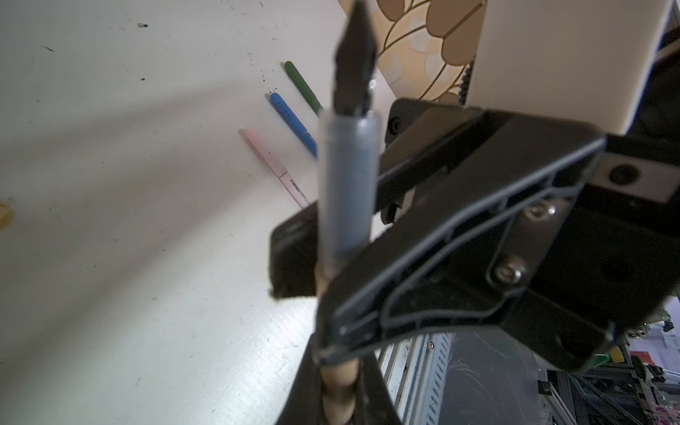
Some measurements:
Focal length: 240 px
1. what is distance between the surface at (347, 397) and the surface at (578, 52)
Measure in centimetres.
approx. 11.9 cm
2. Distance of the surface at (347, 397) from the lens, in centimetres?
approx. 7.0 cm
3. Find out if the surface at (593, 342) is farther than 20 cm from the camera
no
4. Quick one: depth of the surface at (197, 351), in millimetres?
approx. 183 mm
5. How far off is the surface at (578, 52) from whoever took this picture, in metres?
approx. 0.071 m
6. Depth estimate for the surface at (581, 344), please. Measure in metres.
approx. 0.073 m
